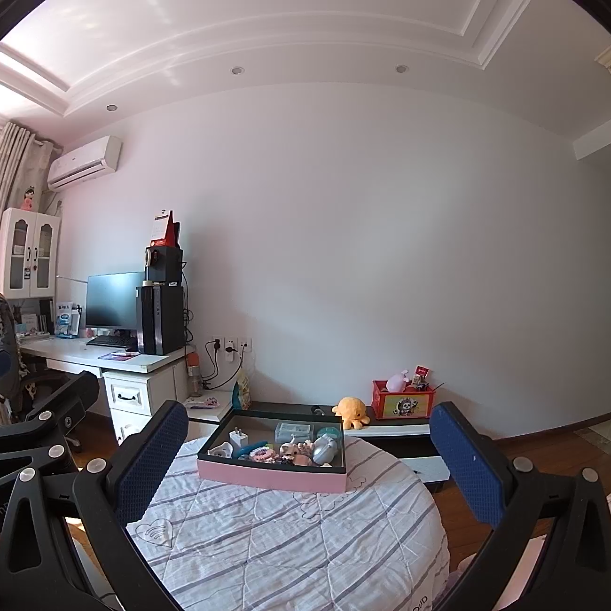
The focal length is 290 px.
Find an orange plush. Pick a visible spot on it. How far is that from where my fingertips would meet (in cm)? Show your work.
Where the fingertips would meet: pixel (308, 401), depth ≈ 12.9 cm
Orange plush: pixel (351, 411), depth ≈ 138.4 cm
Ahead = object depth - fingertip depth = 138.4 - 12.9 = 125.5 cm
Right of the fingertips ≈ 22.1 cm
Down from the fingertips ≈ 41.0 cm
Straight-line distance = √(ahead² + right² + down²) = √(125.5² + 22.1² + 41.0²) = 133.9 cm
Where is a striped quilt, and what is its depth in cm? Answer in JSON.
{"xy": [284, 531], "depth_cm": 35.3}
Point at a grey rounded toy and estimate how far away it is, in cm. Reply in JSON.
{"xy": [324, 448], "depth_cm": 54.4}
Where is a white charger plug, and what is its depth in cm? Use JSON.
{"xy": [239, 438], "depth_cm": 55.8}
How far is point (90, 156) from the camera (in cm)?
149.1
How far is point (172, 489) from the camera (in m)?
0.419
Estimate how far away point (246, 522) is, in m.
0.368
